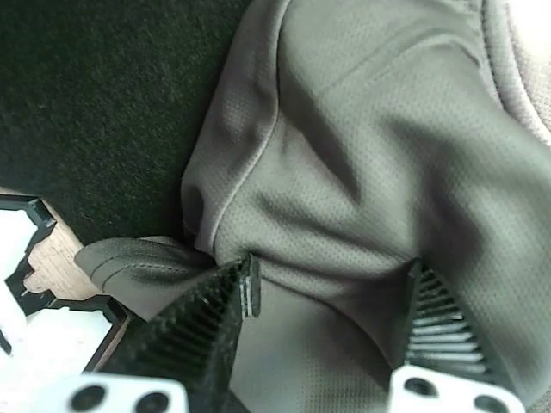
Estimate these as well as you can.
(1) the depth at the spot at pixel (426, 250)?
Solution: About 0.149m.
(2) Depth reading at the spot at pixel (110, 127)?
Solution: About 0.164m.
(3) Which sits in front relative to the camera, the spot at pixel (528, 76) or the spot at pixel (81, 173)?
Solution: The spot at pixel (528, 76).
